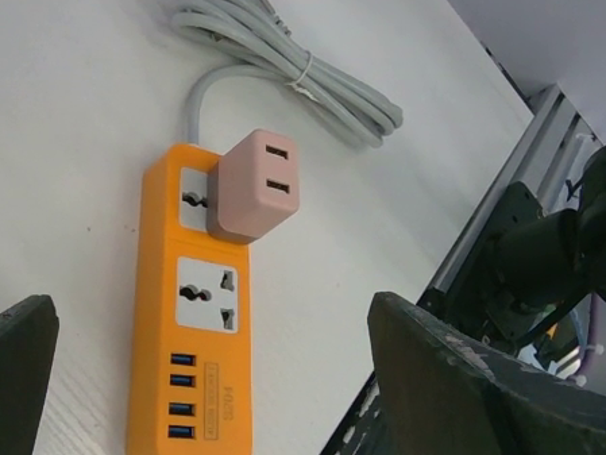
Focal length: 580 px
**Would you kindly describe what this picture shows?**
An orange power strip with a pink adapter plugged into it lies on a pale surface near a coiled grey cable, with dark gripper fingers at the edges and some dark equipment to the right.

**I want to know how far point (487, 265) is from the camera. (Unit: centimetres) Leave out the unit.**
46.1

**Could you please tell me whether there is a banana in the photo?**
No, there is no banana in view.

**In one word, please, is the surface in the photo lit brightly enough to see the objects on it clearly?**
Yes

